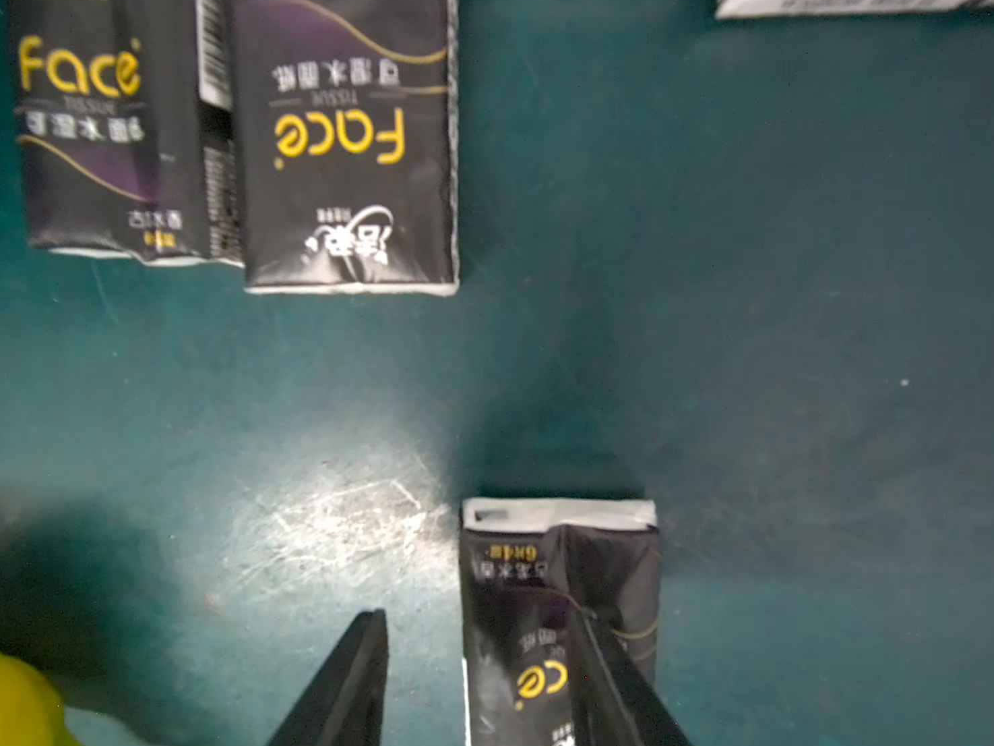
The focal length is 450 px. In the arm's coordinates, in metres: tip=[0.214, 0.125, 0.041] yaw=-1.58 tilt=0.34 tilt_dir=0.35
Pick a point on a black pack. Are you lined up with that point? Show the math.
Black pack: pixel (122, 86)
Spot straight below the gripper: (466, 615)
Gap right in the image ~ -0.074 m
Gap up in the image ~ 0.108 m
Image right, in the arm's axes = (cos(yaw), sin(yaw)) = (cos(-1.58), sin(-1.58)) = (-0.009, -1.000)
Image up, in the arm's axes = (-sin(yaw), cos(yaw)) = (1.000, -0.009)
Move = gap right * image right + gap up * image up = -0.074 * (-0.009, -1.000) + 0.108 * (1.000, -0.009) = (0.109, 0.073) m
New position = tip + move = (0.214, 0.125) + (0.109, 0.073) = (0.323, 0.198) m
Length of the move = sqrt(0.109**2 + 0.073**2) = 0.131 m
Lined up (within 0.02 m)? 0.131 >= 0.02, so no
